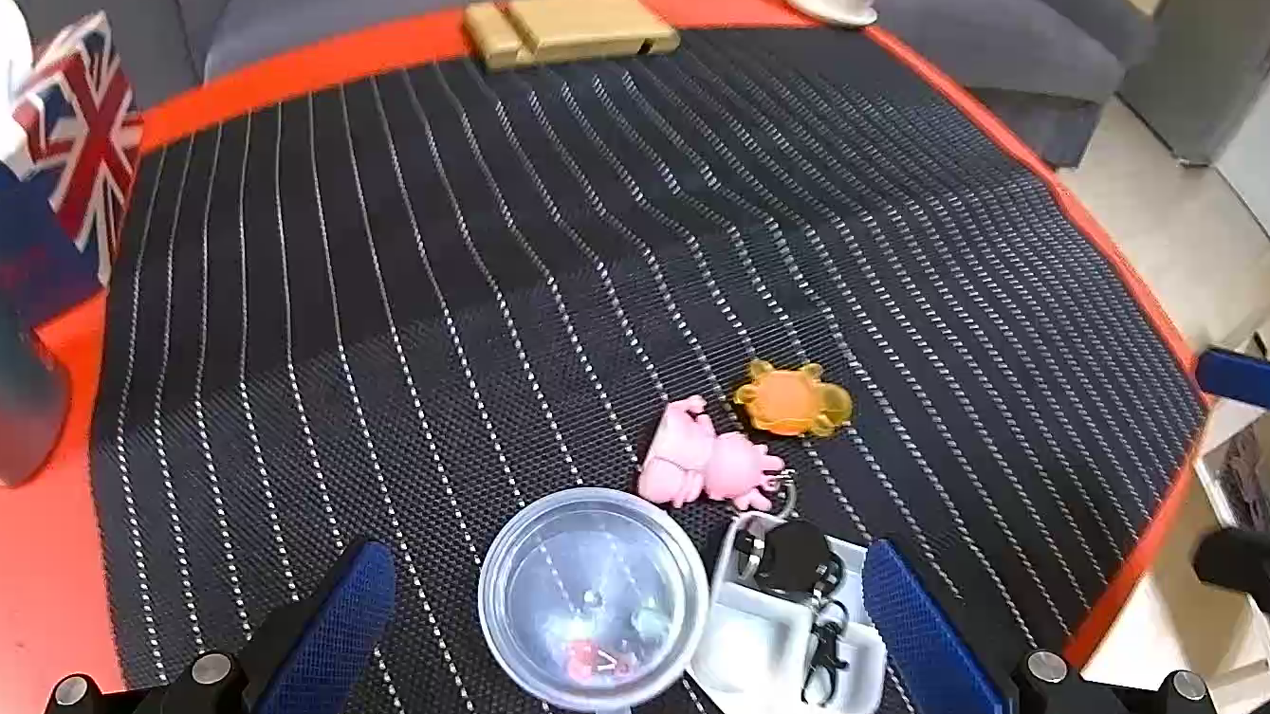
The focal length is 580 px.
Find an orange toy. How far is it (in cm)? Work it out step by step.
Position in the image: (788, 403)
Endpoints: (790, 435), (795, 370)
Apparent size = sqrt((795 - 790)**2 + (435 - 370)**2) = 65 px
Physical size ~ 2.3 cm
Depth = focal length * physical size / apparent size = 580 * 2.3 / 65 = 20.5 cm
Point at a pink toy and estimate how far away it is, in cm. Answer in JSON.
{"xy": [688, 459], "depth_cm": 18.0}
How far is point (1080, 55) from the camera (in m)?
0.909
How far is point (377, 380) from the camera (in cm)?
18.8
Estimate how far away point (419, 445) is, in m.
0.181
